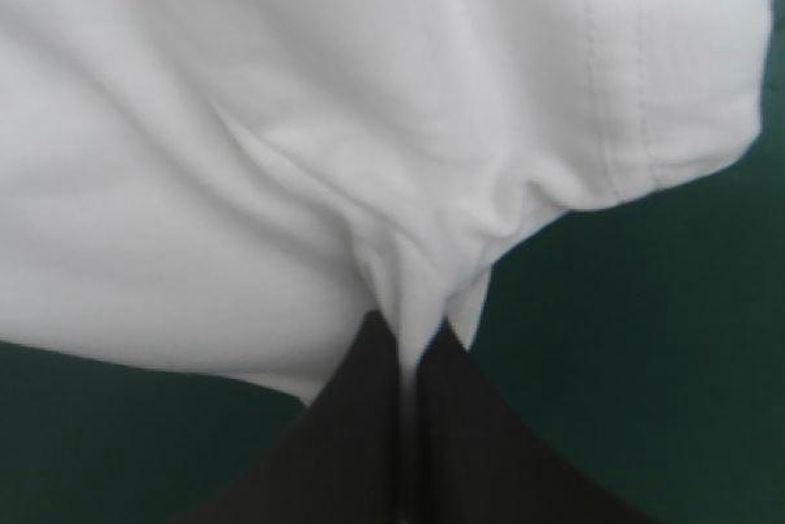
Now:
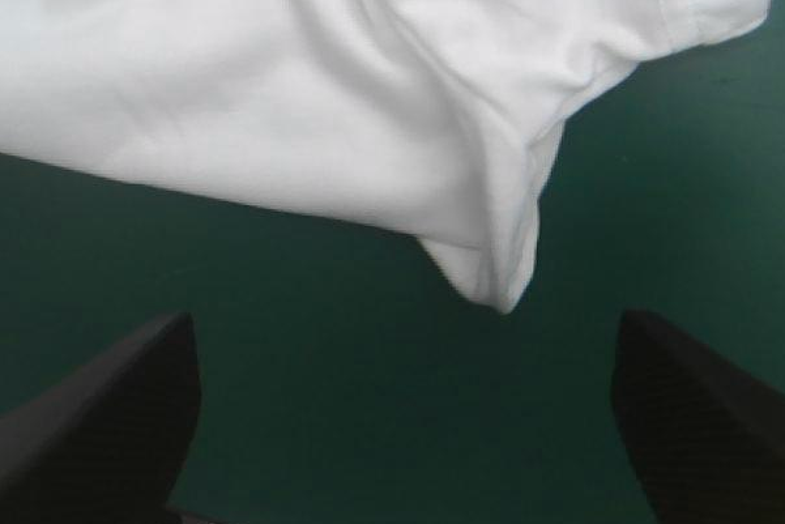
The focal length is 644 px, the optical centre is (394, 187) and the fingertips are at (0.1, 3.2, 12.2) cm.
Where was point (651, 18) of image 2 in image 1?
[592, 164]
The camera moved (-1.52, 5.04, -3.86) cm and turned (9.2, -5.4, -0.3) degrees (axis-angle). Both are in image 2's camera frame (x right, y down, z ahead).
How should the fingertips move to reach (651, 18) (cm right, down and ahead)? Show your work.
Match in image 1: (592, 164)
Lens distortion: small
Corrected for the turn = (592, 164) rotated by (-9.2, 5.4, 0.3) degrees = (662, 270)
Parallax in y = 270 - 18 = 252 px
Pixels from centre = 270 - 187 = 83 px
Depth = (focal length * move down - pixels from centre * move ahead) / parallax = (644 * 5.04 - 83 * (-3.86)) / 252 = (3245.76 - (-320.38)) / 252 = 3566.14 / 252 = 14.2 cm
Right of the camera = (x - centre x) * depth / focal length = (651 - 394) * 14.2 / 644 = 5.7 cm
Down from the camera = (y - centre y) * depth / focal length = (18 - 187) * 14.2 / 644 = -3.7 cm
Offset = (right, down, depth) - fingertips = (5.7, -3.7, 14.2) - (0.1, 3.2, 12.2) = (5.6, -6.9, 2.0) cm
Between the fingers? no
